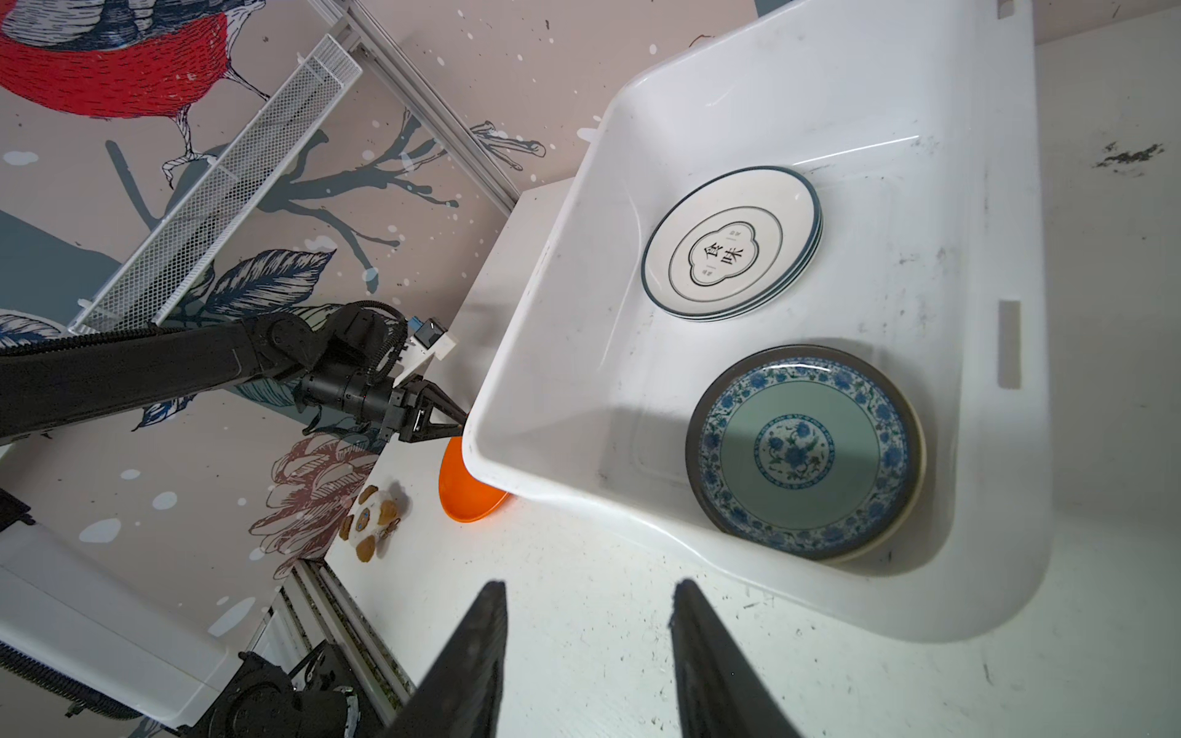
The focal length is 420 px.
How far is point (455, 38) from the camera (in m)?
0.627
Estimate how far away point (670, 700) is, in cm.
29.3
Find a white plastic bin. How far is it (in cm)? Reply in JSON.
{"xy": [831, 128], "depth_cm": 40.6}
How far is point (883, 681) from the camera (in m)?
0.237
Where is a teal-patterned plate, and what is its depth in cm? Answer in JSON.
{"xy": [804, 454], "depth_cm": 30.1}
